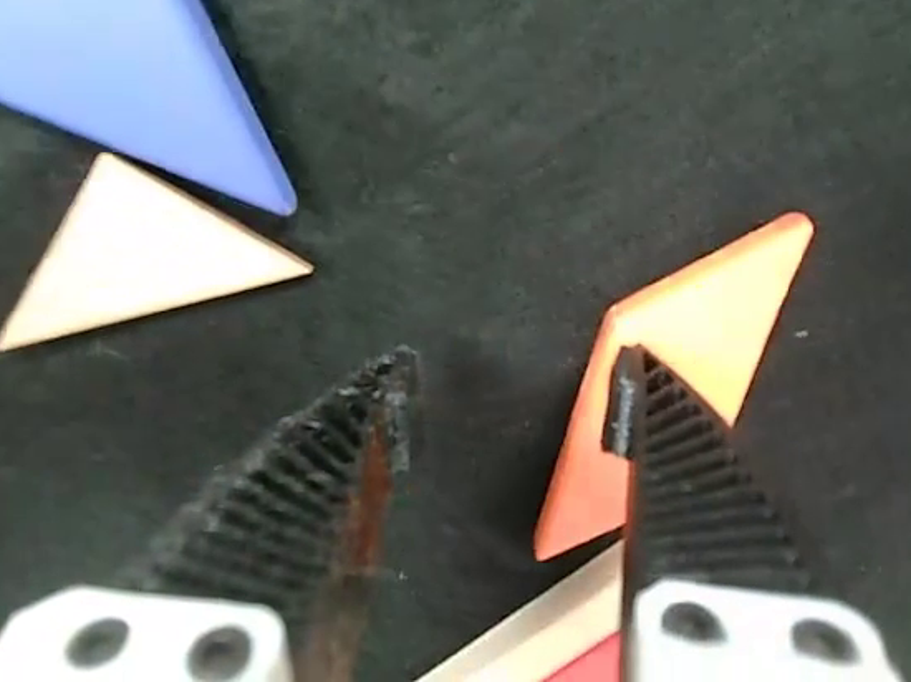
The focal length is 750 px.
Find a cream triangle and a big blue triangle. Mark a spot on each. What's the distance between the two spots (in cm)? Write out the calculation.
Cream triangle: pixel (136, 259), depth ≈ 12.1 cm
Big blue triangle: pixel (118, 45), depth ≈ 10.7 cm
Difference across the image ≈ 3.0 cm
Depth difference = 12.1 − 10.7 = 1.4 cm
Total distance = √(difference across the image² + depth difference²) = √(3.0² + 1.4²) = 3.3 cm
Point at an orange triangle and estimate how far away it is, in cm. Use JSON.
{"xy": [701, 326], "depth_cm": 13.0}
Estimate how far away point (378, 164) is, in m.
0.122
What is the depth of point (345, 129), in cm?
12.0
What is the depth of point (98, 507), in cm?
13.8
